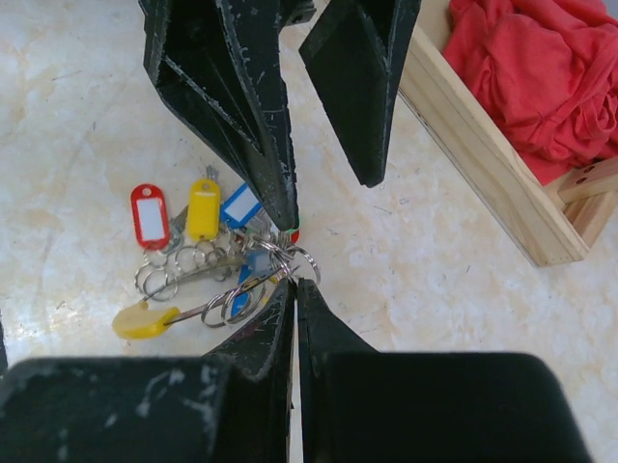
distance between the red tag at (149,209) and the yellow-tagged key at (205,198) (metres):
0.04
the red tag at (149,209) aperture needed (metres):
0.02
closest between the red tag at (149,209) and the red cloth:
red tag
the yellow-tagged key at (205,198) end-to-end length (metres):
0.04
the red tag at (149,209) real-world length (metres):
0.05
